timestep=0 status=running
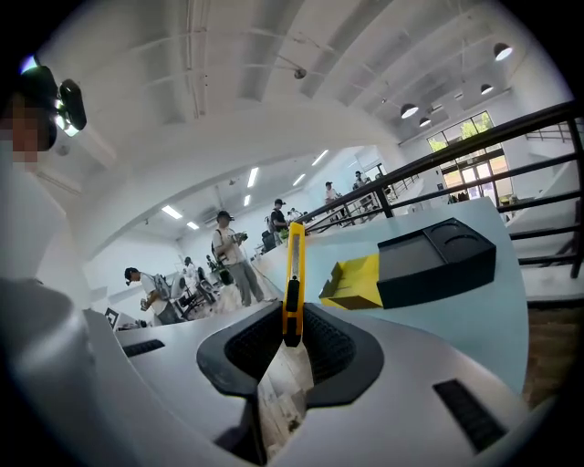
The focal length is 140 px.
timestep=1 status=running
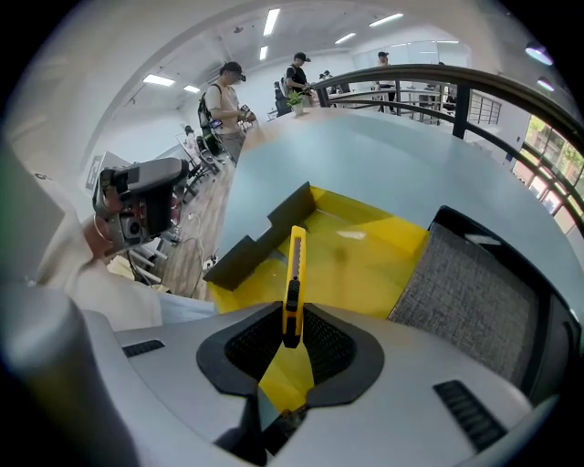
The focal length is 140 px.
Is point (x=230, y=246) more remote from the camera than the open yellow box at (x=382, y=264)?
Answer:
Yep
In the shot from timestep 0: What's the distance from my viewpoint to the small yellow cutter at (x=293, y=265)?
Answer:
Around 110 mm
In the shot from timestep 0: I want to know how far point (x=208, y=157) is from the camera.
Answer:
Around 1787 mm
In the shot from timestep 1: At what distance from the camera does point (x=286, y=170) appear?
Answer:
Around 377 mm
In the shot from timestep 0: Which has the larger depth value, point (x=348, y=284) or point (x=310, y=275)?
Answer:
Point (x=310, y=275)
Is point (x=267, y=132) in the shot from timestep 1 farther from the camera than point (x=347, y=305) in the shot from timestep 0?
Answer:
Yep
